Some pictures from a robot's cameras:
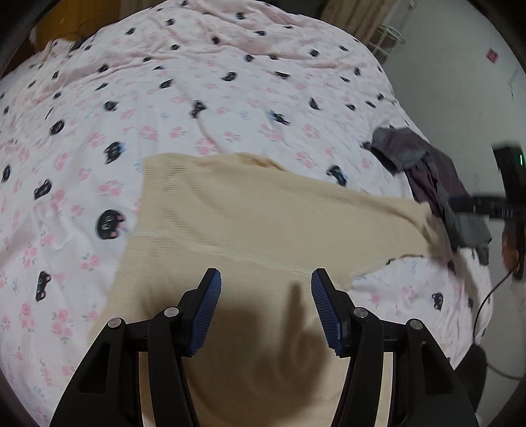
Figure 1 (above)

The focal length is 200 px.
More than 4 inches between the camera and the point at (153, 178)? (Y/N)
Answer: Y.
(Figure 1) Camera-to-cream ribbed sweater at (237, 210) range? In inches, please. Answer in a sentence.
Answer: The depth of the cream ribbed sweater at (237, 210) is 6.9 inches.
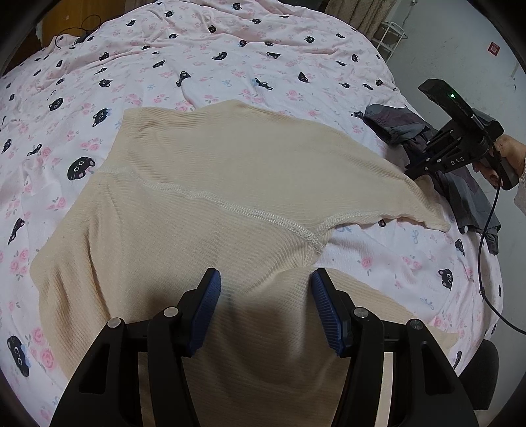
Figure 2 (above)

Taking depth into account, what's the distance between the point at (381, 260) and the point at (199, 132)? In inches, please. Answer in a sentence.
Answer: A straight line from the point at (381, 260) to the point at (199, 132) would be 7.7 inches long.
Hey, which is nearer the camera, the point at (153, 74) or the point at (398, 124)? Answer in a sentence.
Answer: Between the point at (153, 74) and the point at (398, 124), the one more in the foreground is the point at (153, 74).
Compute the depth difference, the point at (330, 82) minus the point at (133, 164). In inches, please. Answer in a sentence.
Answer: How much farther the point at (330, 82) is than the point at (133, 164) from the camera: 8.0 inches.
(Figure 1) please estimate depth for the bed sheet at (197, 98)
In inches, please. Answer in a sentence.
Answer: Looking through the camera, the bed sheet at (197, 98) is about 9.9 inches away.
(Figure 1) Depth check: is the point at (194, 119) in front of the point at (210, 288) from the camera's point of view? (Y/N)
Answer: N.
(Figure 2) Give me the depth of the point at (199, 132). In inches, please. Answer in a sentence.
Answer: The camera's distance to the point at (199, 132) comes out to 6.6 inches.
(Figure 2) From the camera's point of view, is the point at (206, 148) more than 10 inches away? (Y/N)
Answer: N.
